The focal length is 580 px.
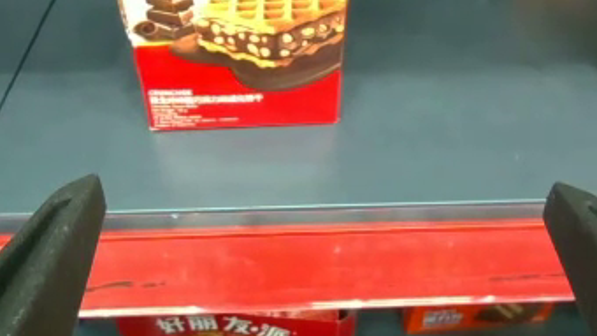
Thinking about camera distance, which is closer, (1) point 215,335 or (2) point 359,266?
(2) point 359,266

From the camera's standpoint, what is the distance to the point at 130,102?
0.956 ft

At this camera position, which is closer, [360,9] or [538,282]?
[538,282]

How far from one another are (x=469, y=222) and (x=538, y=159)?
54mm

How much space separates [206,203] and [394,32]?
176mm

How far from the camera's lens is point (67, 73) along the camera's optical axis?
311 millimetres

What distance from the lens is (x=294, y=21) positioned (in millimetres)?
243

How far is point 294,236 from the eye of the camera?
0.782ft

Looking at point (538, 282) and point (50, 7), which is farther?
point (50, 7)

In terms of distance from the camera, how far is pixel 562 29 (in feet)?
1.202

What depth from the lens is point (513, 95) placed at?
309 millimetres

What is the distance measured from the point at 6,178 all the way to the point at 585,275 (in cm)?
23.2

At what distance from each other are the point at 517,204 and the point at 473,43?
0.134m

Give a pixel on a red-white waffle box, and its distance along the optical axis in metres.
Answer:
(225, 6), 0.236 metres

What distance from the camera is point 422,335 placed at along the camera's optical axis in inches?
24.70

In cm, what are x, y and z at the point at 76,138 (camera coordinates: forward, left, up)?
(27.0, 10.5, 1.4)

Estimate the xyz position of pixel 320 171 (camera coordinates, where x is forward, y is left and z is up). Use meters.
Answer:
(0.258, -0.010, -0.002)

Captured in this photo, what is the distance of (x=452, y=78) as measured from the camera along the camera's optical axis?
0.320m
